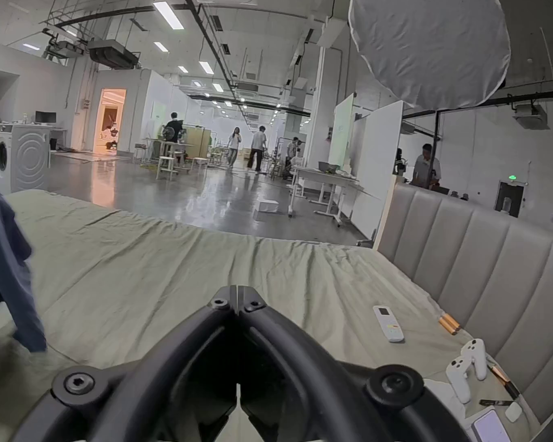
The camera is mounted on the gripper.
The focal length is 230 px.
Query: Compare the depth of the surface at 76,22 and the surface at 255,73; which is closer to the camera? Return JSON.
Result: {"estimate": "surface at 76,22"}
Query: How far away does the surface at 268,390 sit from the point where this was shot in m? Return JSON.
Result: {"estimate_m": 0.07}
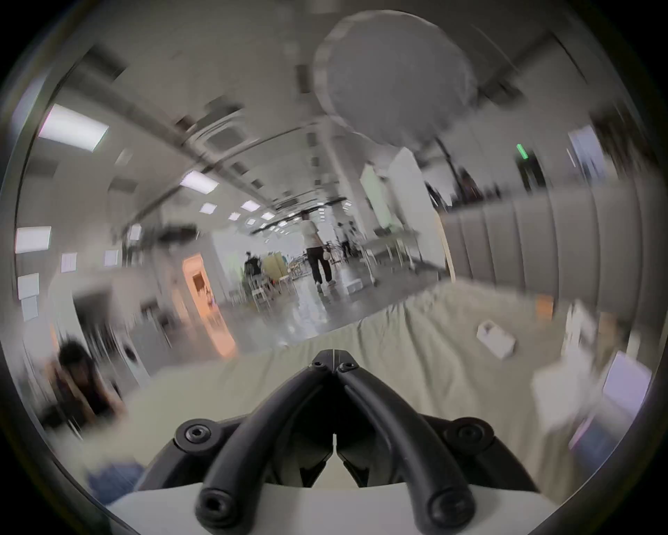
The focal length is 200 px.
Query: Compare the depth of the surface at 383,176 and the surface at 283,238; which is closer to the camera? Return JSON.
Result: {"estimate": "surface at 383,176"}
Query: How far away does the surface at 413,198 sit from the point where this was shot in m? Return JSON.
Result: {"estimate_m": 2.72}
